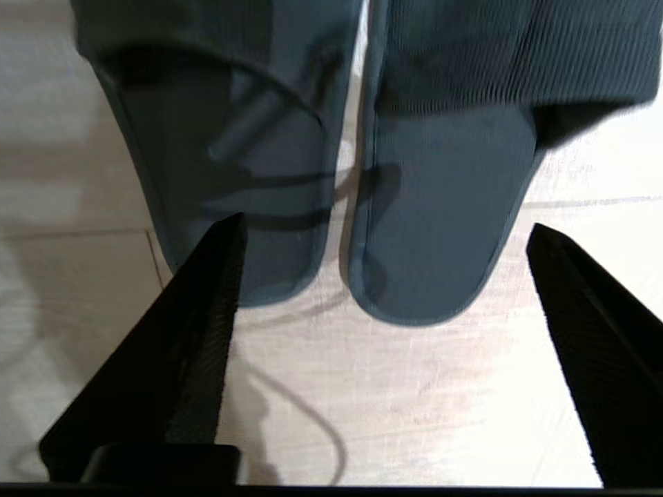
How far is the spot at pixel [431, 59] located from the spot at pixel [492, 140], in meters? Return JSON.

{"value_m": 0.048}

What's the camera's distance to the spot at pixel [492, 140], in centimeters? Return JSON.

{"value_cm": 17.9}

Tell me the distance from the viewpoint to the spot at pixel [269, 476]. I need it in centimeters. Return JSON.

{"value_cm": 32.9}

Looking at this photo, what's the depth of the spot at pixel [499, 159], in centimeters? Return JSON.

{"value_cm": 18.4}

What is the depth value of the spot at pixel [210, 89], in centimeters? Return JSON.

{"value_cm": 16.1}

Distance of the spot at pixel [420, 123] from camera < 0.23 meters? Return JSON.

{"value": true}

